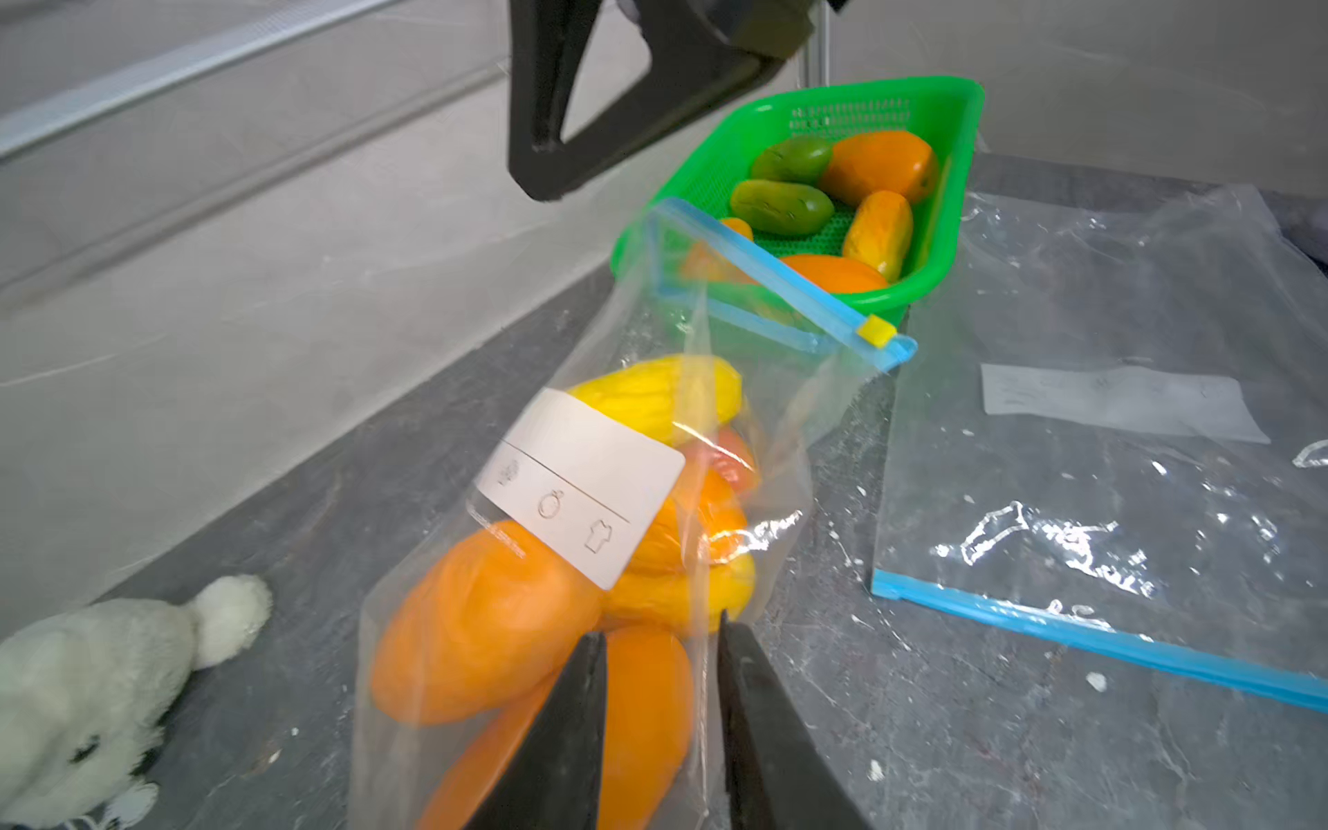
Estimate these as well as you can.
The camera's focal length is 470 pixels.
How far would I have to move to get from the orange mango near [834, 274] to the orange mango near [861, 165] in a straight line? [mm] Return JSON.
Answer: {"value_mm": 200}
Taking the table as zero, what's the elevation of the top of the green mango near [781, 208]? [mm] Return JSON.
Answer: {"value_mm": 51}
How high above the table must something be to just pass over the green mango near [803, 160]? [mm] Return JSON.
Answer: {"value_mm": 75}
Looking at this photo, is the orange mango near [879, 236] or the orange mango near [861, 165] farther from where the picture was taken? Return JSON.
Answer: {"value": "orange mango near [861, 165]"}
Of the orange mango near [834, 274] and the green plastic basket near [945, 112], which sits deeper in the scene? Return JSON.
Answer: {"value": "green plastic basket"}
